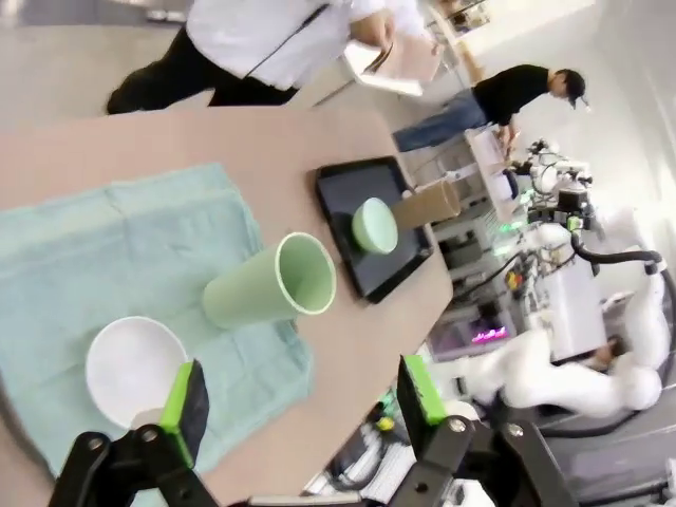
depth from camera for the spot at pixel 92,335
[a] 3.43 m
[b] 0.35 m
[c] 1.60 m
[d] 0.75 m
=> b
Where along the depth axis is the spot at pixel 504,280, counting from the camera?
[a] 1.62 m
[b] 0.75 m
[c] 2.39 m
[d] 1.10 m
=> c
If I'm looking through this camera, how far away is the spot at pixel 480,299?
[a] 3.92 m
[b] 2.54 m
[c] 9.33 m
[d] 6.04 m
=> b
